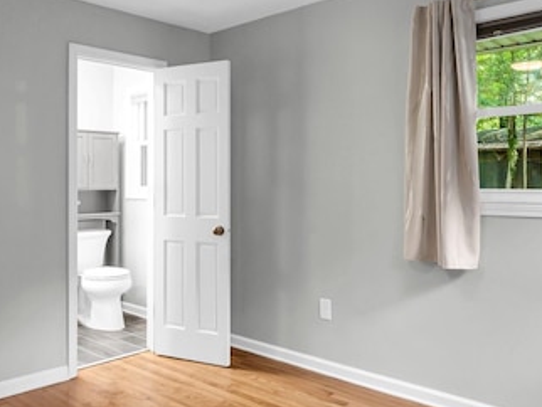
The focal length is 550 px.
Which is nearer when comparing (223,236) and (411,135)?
(411,135)

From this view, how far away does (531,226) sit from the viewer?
9.23ft

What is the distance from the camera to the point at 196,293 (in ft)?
13.1

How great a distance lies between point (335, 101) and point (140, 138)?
89.4 inches

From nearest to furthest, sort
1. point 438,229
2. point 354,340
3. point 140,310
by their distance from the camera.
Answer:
point 438,229 → point 354,340 → point 140,310

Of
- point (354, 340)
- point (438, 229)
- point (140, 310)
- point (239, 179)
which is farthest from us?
point (140, 310)

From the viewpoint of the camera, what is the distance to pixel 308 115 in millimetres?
3792

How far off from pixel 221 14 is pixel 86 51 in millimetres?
1001

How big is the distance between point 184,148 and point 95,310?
5.76 feet

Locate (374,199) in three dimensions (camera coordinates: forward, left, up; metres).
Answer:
(3.44, -0.65, 0.03)

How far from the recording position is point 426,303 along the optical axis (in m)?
3.21

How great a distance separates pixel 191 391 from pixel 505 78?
8.50 ft

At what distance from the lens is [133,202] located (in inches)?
208

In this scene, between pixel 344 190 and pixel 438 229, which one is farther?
pixel 344 190

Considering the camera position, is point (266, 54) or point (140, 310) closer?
point (266, 54)

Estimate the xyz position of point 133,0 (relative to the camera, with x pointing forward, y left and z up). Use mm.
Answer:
(3733, 930, 1385)

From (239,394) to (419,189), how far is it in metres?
1.63

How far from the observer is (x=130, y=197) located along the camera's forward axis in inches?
209

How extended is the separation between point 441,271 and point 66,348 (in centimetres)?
244

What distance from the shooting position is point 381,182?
3.41 meters

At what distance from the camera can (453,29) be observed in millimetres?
2927

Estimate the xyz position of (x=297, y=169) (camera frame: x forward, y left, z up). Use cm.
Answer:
(389, -19, 25)

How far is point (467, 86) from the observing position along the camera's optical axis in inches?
113
